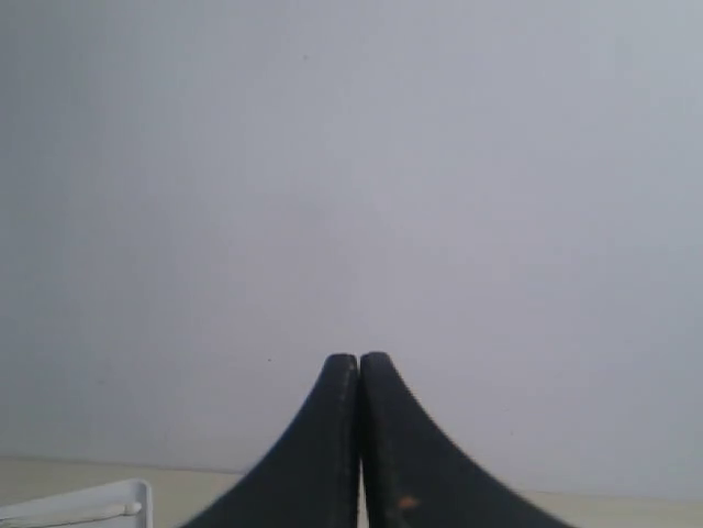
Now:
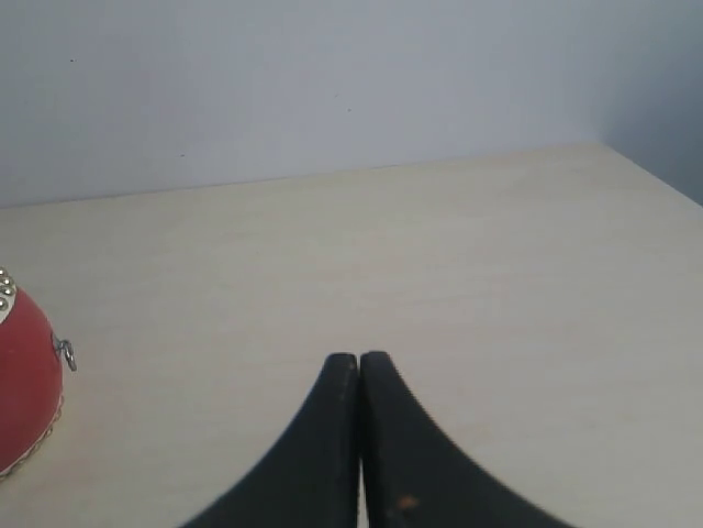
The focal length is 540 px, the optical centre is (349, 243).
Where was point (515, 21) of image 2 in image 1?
[695, 378]
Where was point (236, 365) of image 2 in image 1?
out of view
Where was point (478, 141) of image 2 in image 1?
[650, 483]
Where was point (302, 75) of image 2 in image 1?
[467, 396]
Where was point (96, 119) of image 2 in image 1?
[277, 407]
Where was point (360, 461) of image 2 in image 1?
on the gripper
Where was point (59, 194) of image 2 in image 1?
[231, 464]
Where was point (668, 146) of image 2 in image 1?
out of view
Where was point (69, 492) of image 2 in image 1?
out of view
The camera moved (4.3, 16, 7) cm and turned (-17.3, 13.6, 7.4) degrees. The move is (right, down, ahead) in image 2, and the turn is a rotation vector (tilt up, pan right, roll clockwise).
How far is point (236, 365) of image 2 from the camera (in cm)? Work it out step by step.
Same point in image 1: out of view, so can't triangulate
Estimated depth ≈ 40.1 cm
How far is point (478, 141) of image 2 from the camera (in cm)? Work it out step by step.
Same point in image 1: (650, 483)
Lens distortion: small
Without the rotation = (650, 483) rotated by (17.3, -13.6, -7.4) degrees = (498, 267)
Parallax in y = 267 − 141 = 126 px
Pixels from centre = 267 − 243 = 24 px
Depth = (focal length × move down − pixels from centre × move ahead) / parallax = (540 × 16 − 24 × 7) / 126 = (8640 − 168) / 126 = 8472 / 126 = 67.2 cm
